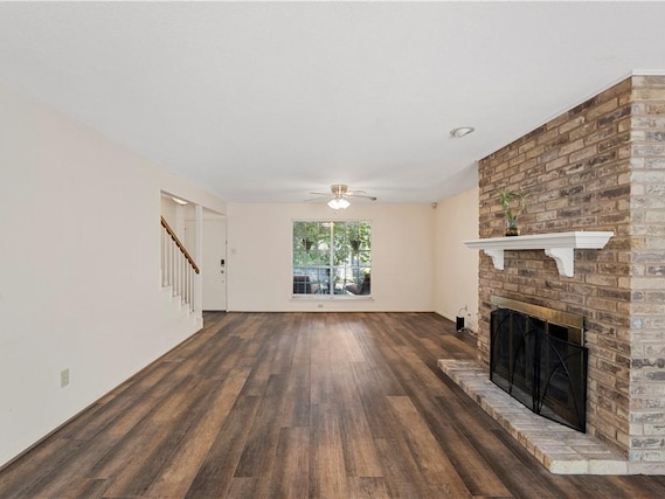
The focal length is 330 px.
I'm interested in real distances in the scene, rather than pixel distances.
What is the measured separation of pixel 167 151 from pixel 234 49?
2069mm

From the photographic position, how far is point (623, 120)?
2116mm

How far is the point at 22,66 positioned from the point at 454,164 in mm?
3771

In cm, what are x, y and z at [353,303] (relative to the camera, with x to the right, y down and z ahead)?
(43, 115, 716)

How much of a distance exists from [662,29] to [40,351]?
3.99 m

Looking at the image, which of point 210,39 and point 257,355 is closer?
point 210,39

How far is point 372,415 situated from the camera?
2.68 meters

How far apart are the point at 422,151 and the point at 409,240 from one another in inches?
156

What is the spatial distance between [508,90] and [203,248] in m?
6.27

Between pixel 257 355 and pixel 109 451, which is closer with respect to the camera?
pixel 109 451

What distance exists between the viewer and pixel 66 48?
1.61m

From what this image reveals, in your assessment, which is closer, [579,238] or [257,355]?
[579,238]

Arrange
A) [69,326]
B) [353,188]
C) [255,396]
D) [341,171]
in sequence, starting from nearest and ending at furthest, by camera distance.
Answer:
[69,326] < [255,396] < [341,171] < [353,188]

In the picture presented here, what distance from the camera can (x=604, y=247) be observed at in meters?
2.21

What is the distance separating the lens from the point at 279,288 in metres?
7.06

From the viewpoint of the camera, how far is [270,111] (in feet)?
7.84

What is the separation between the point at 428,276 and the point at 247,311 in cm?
394

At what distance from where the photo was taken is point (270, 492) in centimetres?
181

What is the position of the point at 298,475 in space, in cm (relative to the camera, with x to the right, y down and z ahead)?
(-21, 133, 196)

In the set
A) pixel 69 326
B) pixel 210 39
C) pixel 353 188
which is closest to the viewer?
pixel 210 39

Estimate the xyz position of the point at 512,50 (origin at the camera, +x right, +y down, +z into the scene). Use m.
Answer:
(0.90, -1.00, 1.72)

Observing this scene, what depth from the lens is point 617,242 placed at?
2.13 metres

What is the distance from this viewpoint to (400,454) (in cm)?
219
